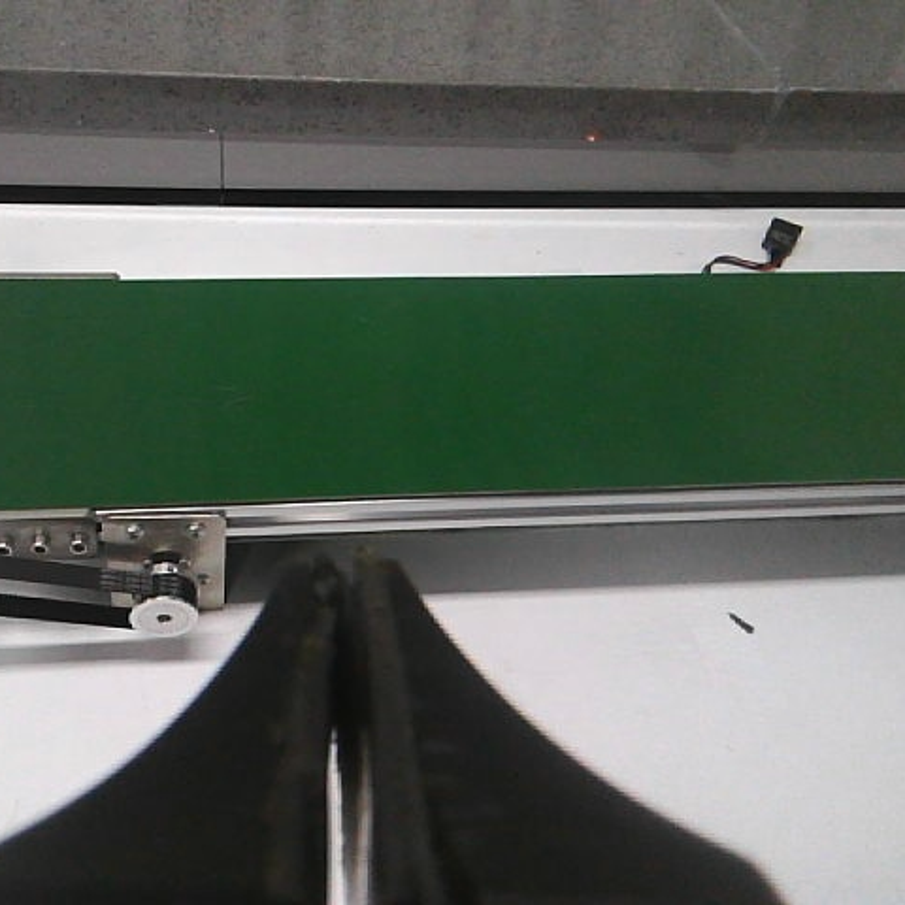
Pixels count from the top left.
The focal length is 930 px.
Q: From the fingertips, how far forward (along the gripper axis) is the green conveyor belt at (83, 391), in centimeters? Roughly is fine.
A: 30
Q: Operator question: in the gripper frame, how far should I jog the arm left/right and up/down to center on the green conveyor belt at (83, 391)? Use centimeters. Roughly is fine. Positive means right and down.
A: [-11, 6]
